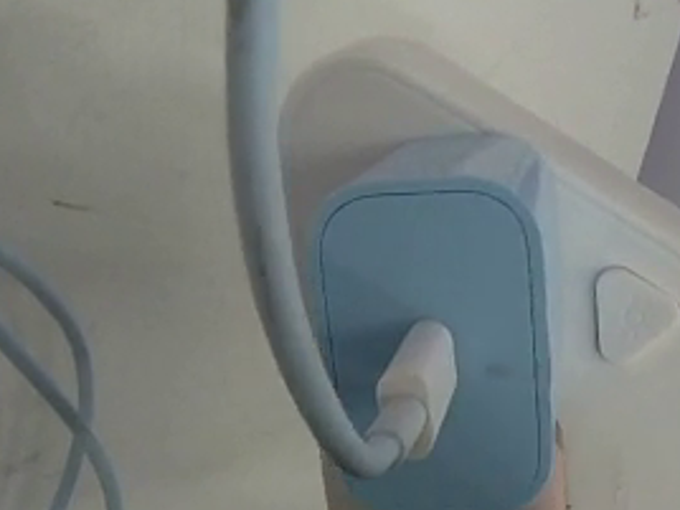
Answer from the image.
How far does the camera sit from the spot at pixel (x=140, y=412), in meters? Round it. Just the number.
0.26
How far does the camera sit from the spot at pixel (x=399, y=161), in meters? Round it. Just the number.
0.12
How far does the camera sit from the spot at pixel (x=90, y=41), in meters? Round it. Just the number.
0.22
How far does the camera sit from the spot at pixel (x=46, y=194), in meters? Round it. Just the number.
0.22
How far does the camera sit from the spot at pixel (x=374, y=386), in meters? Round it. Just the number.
0.11
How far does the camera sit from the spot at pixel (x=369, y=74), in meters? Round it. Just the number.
0.14
